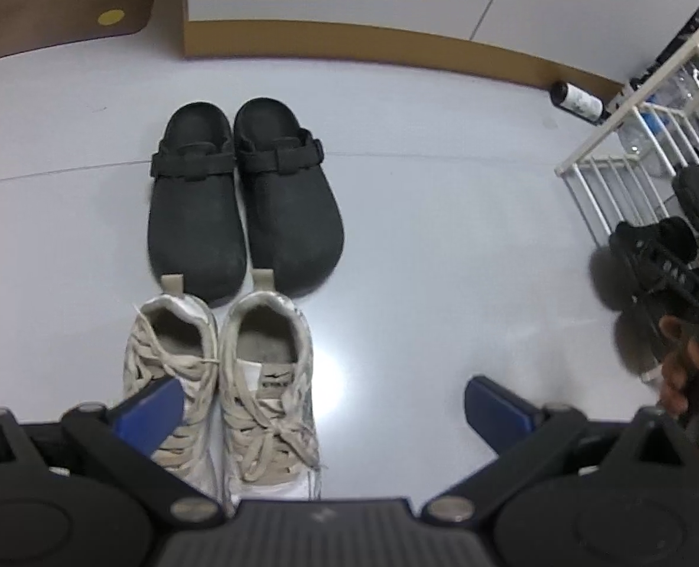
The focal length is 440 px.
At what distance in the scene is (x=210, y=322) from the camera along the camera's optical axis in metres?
0.409

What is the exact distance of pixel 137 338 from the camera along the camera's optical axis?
360mm

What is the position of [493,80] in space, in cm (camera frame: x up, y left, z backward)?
(41.1, -29.7, -78.7)

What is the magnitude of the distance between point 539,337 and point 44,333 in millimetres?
669

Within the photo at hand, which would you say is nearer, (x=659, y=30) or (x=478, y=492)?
(x=478, y=492)

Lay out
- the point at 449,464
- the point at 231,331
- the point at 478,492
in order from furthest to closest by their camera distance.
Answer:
the point at 449,464
the point at 231,331
the point at 478,492

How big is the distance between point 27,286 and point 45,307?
0.043m

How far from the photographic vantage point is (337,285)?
55.0 cm

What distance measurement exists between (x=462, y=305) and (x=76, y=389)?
1.658 ft

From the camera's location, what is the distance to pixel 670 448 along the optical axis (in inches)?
2.85

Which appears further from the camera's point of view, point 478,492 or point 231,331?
point 231,331

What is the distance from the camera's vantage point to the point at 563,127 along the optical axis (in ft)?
2.612

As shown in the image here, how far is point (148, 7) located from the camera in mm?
667

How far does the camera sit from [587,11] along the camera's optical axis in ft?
1.974

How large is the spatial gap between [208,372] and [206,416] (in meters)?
0.041

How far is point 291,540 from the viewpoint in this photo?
5.4cm

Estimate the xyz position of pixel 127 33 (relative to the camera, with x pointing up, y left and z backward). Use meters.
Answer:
(0.460, 0.402, -0.630)

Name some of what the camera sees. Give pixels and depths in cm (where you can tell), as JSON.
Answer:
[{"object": "dark bottle", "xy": [578, 100], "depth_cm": 78.9}, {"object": "brown doormat", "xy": [44, 15], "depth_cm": 61.2}, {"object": "white shoe rack", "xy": [617, 150]}]
